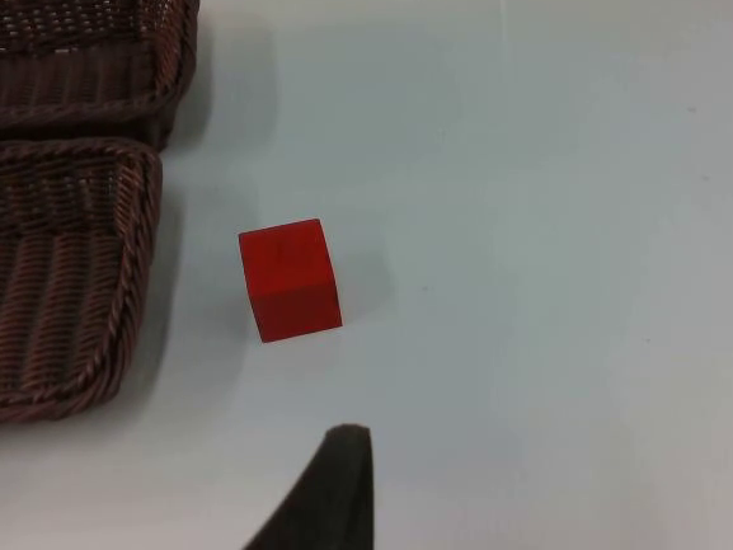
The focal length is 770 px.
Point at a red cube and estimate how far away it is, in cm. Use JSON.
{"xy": [286, 261], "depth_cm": 44.1}
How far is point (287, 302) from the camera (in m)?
0.438
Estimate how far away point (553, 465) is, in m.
0.410
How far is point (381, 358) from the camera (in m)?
0.455
